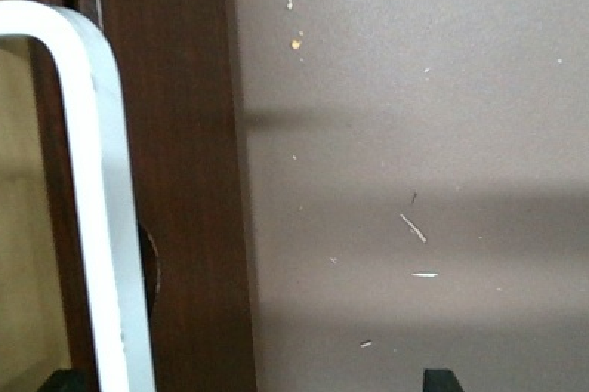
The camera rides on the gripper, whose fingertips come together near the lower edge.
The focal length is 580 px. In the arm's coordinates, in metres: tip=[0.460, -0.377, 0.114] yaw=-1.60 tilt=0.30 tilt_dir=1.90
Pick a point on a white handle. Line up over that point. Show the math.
White handle: pixel (101, 250)
Spot straight below the gripper: (340, 248)
Gap right in the picture ≈ -0.023 m
Gap up in the picture ≈ 0.050 m
Picture right, in the arm's axes = (cos(yaw), sin(yaw)) = (cos(-1.60), sin(-1.60)) = (-0.029, -1.000)
Picture up, in the arm's axes = (-sin(yaw), cos(yaw)) = (1.000, -0.029)
Move = gap right × picture right + gap up × picture up = -0.023 × (-0.029, -1.000) + 0.050 × (1.000, -0.029) = (0.051, 0.022) m
Goal = tip + move = (0.460, -0.377) + (0.051, 0.022) = (0.511, -0.355) m
Distance to move = √(0.051² + 0.022²) = 0.056 m
Lined up already (within 0.02 m)? 0.056 ≥ 0.02, so no
